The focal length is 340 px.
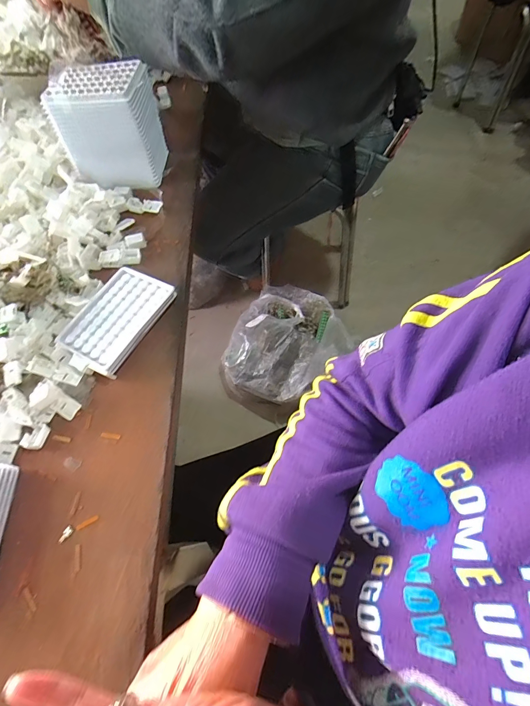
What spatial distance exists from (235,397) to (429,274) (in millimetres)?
812

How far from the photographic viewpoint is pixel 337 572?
0.857ft

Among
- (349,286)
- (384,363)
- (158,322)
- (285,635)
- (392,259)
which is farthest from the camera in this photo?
(392,259)

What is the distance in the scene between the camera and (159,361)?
15.59 inches

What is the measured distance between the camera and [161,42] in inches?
20.15

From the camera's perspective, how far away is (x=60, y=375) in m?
0.390

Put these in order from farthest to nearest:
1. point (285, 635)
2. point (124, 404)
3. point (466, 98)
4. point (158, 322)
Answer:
point (466, 98) → point (158, 322) → point (124, 404) → point (285, 635)

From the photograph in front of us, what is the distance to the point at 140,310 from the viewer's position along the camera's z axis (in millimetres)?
421

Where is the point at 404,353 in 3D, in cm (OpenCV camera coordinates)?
(9.9, 0.0, 24.2)

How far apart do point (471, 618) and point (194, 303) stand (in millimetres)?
1191

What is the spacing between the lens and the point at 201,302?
49.93 inches

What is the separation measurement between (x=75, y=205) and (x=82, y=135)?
0.095 m

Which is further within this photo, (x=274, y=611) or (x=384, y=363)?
(x=384, y=363)

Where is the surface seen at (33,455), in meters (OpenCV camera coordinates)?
(-0.246, 0.108, 0.362)

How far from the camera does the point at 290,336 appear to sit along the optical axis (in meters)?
0.967

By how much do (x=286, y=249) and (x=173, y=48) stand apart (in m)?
0.784

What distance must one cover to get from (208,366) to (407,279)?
2.544 ft

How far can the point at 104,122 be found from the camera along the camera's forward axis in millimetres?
475

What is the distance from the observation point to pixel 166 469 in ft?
1.136

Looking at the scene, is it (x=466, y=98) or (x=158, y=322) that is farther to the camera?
(x=466, y=98)

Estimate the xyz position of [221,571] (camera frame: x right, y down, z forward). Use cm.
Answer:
(-2.9, 14.5, 22.7)

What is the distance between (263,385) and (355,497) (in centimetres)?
75.9

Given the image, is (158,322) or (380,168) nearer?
(158,322)
